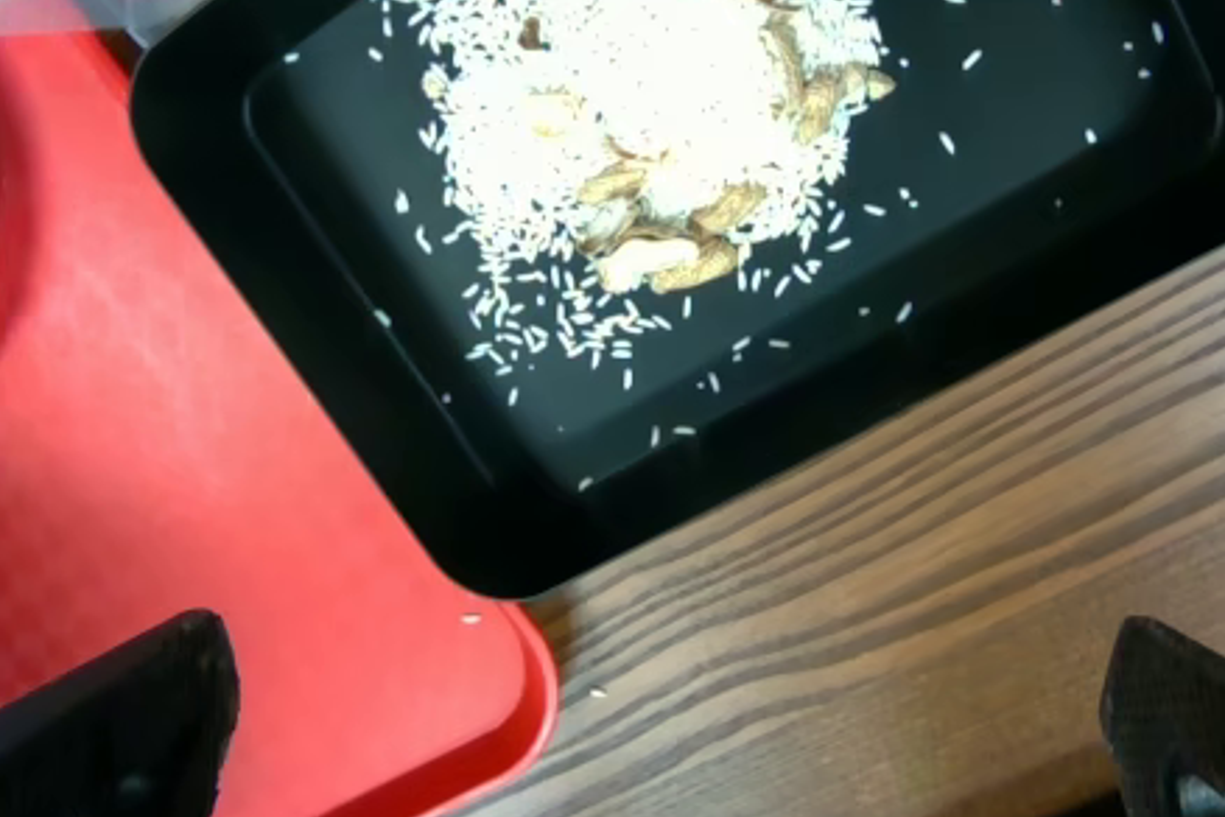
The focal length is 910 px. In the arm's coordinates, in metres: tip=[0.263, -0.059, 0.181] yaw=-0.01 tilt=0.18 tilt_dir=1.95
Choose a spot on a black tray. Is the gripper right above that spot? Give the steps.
Black tray: pixel (1052, 219)
Where the gripper would land: (715, 282)
Offset right in the picture: about 0.098 m
Offset up in the picture: about 0.021 m
Picture right, in the arm's axes = (cos(yaw), sin(yaw)) = (cos(-0.01), sin(-0.01)) = (1.000, -0.010)
Picture up, in the arm's axes = (-sin(yaw), cos(yaw)) = (0.010, 1.000)
Move = offset right * picture right + offset up * picture up = 0.098 * (1.000, -0.010) + 0.021 * (0.010, 1.000) = (0.098, 0.020) m
New position = tip + move = (0.263, -0.059) + (0.098, 0.020) = (0.361, -0.039) m
Distance to move = sqrt(0.098^2 + 0.020^2) = 0.100 m
Lined up (within 0.02 m)? 0.100 >= 0.02, so no
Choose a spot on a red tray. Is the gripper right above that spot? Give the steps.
Red tray: pixel (113, 479)
Where the gripper would land: (715, 282)
Offset right in the picture: about -0.212 m
Offset up in the picture: about -0.079 m
Picture right, in the arm's axes = (cos(yaw), sin(yaw)) = (cos(-0.01), sin(-0.01)) = (1.000, -0.010)
Picture up, in the arm's axes = (-sin(yaw), cos(yaw)) = (0.010, 1.000)
Move = offset right * picture right + offset up * picture up = -0.212 * (1.000, -0.010) + (-0.079) * (0.010, 1.000) = (-0.213, -0.077) m
New position = tip + move = (0.263, -0.059) + (-0.213, -0.077) = (0.050, -0.136) m
Distance to move = sqrt((-0.213)^2 + (-0.077)^2) = 0.226 m
Lined up (within 0.02 m)? 0.226 >= 0.02, so no
